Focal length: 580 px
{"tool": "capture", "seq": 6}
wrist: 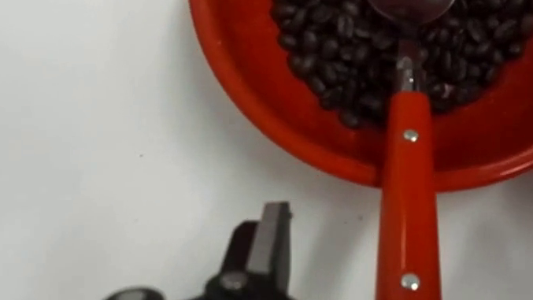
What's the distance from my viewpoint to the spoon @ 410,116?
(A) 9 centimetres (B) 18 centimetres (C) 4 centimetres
(B)
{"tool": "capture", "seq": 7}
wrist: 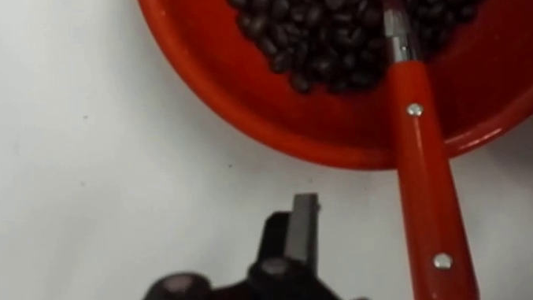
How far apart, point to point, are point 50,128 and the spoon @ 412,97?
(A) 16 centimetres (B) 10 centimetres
(A)
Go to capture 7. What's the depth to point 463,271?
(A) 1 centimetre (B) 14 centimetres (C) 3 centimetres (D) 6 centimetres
(B)
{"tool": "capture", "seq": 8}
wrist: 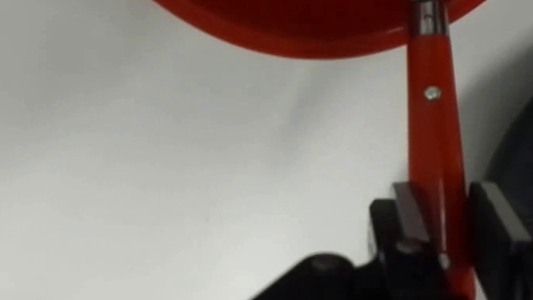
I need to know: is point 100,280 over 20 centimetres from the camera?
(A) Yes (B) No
(A)
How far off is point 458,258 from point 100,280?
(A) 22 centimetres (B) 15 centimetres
(A)
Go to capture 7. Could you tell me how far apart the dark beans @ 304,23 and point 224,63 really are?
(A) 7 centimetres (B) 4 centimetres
(B)
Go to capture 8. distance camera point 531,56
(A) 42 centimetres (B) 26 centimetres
(B)
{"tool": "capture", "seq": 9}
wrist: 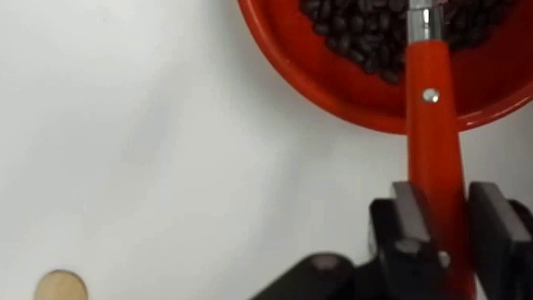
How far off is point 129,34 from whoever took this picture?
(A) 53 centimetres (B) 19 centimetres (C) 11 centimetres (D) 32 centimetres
(D)
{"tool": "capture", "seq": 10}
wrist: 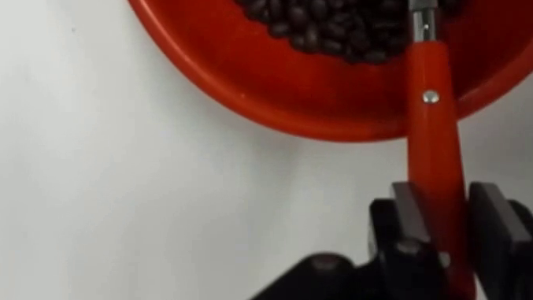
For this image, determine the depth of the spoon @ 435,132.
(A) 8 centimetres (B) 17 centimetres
(B)
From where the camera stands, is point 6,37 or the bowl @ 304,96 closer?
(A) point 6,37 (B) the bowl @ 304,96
(B)
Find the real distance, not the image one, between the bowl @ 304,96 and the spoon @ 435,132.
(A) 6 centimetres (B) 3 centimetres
(A)
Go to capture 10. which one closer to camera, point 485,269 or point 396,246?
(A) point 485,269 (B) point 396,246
(B)
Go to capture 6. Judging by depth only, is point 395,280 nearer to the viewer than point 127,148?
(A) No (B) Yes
(B)
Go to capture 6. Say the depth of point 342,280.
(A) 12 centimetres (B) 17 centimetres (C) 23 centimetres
(C)
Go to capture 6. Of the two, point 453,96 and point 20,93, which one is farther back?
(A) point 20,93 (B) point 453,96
(A)
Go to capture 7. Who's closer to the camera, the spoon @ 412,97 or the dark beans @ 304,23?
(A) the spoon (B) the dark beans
(A)
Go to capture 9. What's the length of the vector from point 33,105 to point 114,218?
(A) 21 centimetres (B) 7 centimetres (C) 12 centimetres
(B)
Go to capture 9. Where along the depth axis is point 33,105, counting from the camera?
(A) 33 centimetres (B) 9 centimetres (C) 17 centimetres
(A)
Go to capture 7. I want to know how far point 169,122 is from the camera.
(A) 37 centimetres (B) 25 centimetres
(B)
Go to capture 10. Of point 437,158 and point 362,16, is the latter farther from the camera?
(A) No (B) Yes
(B)
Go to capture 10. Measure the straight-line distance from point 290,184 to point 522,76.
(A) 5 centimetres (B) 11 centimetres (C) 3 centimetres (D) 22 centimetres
(B)
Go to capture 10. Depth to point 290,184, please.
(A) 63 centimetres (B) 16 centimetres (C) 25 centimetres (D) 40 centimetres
(C)
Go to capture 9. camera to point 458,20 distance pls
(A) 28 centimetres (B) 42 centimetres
(A)
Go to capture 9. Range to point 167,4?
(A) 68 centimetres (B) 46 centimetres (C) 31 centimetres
(C)
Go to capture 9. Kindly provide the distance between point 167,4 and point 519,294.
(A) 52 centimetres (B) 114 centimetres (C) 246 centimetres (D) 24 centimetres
(D)
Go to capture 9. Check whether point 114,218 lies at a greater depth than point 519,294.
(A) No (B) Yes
(B)
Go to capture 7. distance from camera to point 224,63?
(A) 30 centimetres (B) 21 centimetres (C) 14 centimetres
(B)
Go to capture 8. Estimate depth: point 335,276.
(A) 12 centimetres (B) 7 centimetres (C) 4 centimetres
(A)
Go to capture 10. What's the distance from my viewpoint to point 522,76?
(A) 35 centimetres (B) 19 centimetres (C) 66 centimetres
(B)
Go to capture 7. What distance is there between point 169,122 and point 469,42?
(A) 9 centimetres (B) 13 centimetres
(B)
